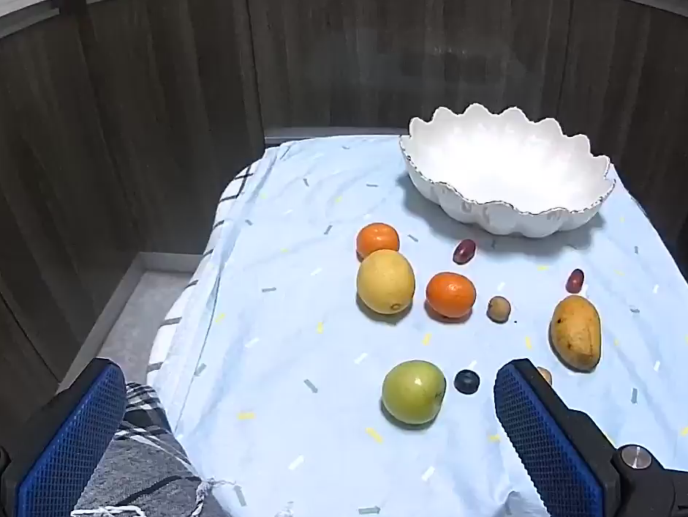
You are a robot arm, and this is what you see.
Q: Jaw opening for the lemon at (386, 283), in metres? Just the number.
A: 0.052
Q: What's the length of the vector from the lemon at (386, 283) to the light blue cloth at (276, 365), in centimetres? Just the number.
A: 11.8
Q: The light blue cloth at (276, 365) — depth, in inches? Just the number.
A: 14.5
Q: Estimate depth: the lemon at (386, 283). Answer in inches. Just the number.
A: 15.3
